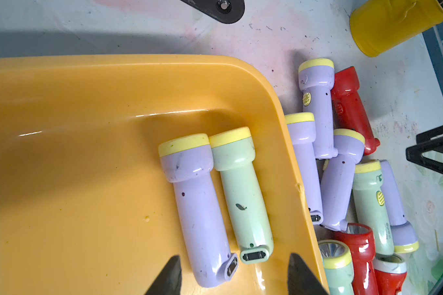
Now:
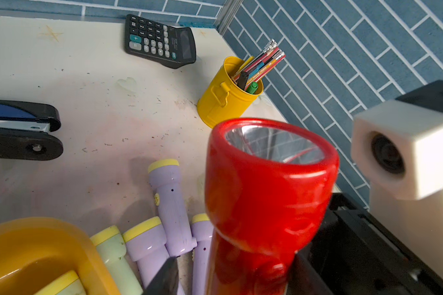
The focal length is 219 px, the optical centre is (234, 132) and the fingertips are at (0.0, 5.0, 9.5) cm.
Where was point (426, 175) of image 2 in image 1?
out of view
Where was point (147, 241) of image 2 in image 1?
[304, 131]
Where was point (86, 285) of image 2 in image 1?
[256, 144]
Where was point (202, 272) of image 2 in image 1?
[337, 182]
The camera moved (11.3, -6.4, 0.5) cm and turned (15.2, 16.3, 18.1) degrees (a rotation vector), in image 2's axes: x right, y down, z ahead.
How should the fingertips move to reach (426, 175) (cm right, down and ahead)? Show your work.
Same point in image 1: out of view, so can't triangulate
Depth by eye ≈ 8.0 cm
Right of the camera = (x − centre x) × depth ÷ focal length = (426 − 234) × 8.0 ÷ 219 = 7.0 cm
Down from the camera = (y − centre y) × depth ÷ focal length = (175 − 132) × 8.0 ÷ 219 = 1.6 cm
From the fingertips = (right, down, depth) − fingertips = (7.0, 1.6, 8.0) − (0.0, 5.0, 9.5) = (7.0, -3.4, -1.5) cm
Between the fingers? no
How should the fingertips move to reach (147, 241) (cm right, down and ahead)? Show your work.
Same point in image 1: (304, 131)
Lens distortion: small
Without the rotation = (304, 131) rotated by (-15.2, -16.3, -18.1) degrees = (246, 177)
Parallax in x = 246 − 147 = 99 px
Pixels from centre = 246 − 234 = 12 px
Depth = (focal length × move right − pixels from centre × move ahead) ÷ parallax = (219 × 11.3 − 12 × 0.5) ÷ 99 = (2474.7 − 6) ÷ 99 = 2468.7 ÷ 99 = 24.9 cm
Right of the camera ≈ -9.9 cm
Down from the camera ≈ 11.5 cm
From the fingertips = (right, down, depth) − fingertips = (-9.9, 11.5, 24.9) − (0.0, 5.0, 9.5) = (-9.9, 6.5, 15.4) cm
Between the fingers? no
